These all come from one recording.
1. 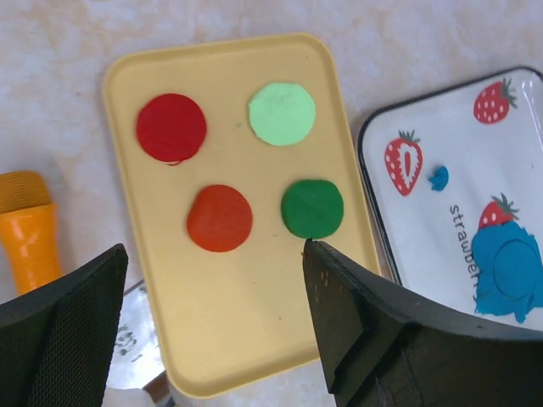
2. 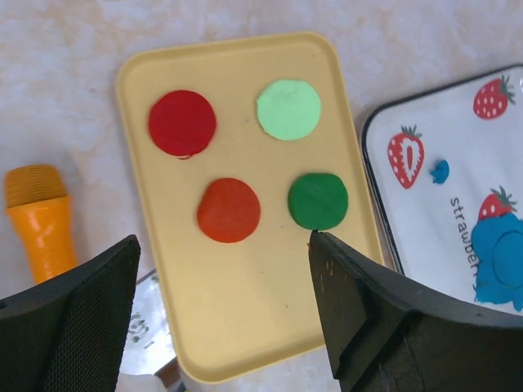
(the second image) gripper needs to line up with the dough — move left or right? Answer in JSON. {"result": "right"}
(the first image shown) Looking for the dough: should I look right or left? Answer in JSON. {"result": "right"}
